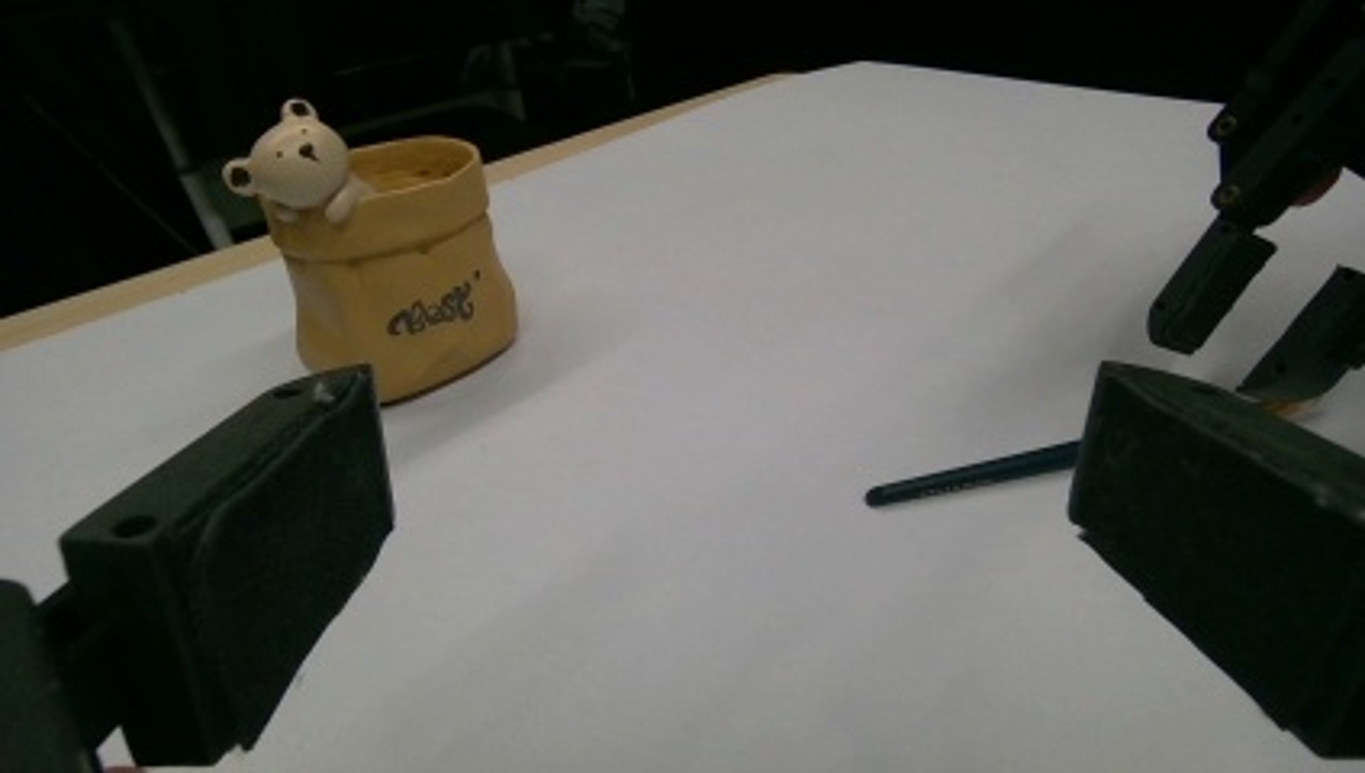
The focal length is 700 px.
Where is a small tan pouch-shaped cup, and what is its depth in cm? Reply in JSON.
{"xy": [404, 297], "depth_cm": 24.4}
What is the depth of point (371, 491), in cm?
8.8
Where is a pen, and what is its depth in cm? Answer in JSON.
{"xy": [1044, 458], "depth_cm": 21.4}
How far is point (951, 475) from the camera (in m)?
0.210
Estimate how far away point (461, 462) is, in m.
0.236
